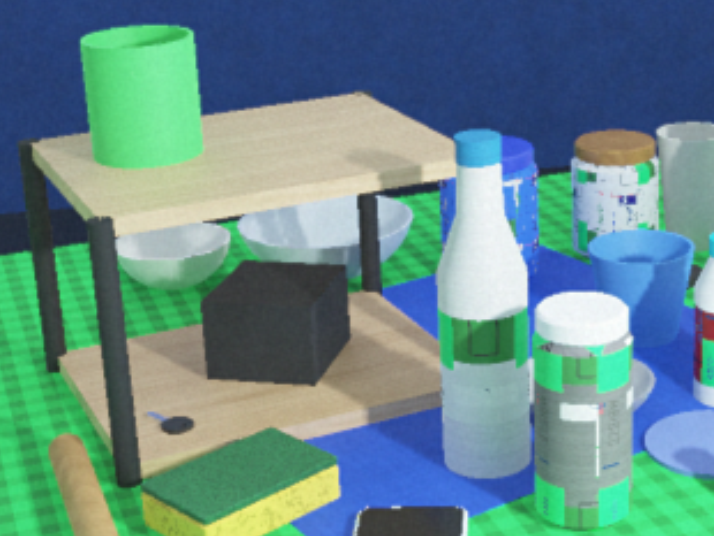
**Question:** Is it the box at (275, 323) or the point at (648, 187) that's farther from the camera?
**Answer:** The point at (648, 187).

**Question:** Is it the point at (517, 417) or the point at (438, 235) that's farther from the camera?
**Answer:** The point at (438, 235).

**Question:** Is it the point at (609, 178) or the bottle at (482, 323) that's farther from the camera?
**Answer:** The point at (609, 178).

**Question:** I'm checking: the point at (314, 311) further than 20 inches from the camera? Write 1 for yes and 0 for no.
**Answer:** 1

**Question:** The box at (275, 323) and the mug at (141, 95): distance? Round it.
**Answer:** 8 inches.

